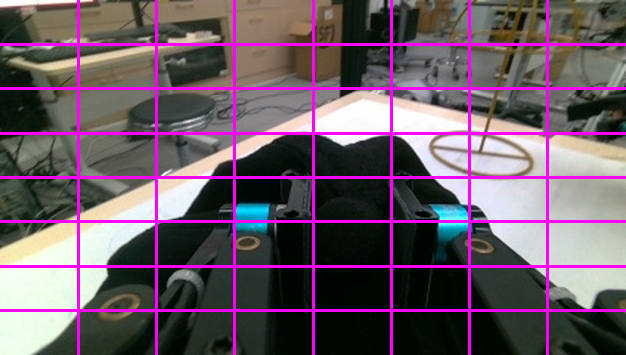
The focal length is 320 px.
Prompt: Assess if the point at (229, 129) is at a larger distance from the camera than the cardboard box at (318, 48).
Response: No.

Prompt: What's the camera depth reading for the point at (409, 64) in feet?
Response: Depth: 11.7 ft.

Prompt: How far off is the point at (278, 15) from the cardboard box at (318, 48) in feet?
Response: 1.5 ft or so.

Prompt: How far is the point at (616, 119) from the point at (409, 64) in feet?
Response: Roughly 11.3 ft in a straight line.

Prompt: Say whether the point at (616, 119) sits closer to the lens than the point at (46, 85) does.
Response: Yes.

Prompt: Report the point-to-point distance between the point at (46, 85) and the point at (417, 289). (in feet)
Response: I get 5.6 ft.

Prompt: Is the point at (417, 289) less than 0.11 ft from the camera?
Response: No.

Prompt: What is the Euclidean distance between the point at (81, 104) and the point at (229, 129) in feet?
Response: It comes to 2.6 ft.

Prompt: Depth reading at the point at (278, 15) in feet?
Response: 9.3 ft.

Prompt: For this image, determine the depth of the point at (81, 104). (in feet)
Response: Close to 5.0 ft.

